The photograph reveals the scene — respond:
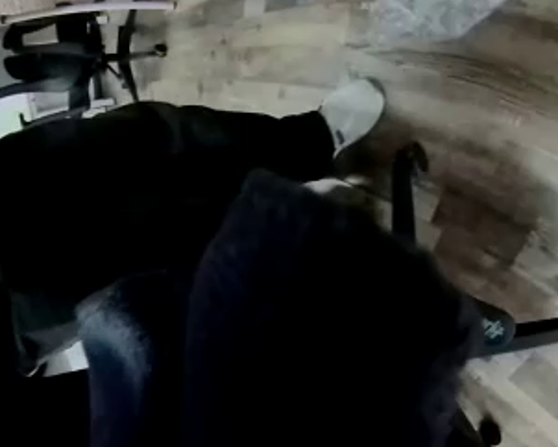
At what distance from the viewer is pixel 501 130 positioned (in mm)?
401

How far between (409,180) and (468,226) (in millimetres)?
145

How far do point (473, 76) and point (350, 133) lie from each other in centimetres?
25.8

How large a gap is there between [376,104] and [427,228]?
264 mm

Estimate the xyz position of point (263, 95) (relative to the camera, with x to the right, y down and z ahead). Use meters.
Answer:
(-0.044, -0.389, 0.846)

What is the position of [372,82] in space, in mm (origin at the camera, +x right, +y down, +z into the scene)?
(190, -298, 566)

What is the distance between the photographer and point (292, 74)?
738 mm

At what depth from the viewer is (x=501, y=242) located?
0.425 m

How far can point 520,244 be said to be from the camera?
40.0cm

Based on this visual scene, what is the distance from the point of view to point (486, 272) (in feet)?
1.472

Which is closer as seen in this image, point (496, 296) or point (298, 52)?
point (496, 296)

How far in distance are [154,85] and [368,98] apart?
142.9 centimetres

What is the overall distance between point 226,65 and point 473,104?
80.5cm

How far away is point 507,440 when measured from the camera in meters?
0.434

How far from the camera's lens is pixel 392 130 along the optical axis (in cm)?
55.7

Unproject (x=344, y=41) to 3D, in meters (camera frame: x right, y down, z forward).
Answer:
(0.143, -0.405, 0.591)

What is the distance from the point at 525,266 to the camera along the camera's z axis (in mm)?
394

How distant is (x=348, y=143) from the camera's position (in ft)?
2.005

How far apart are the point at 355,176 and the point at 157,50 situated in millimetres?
1339
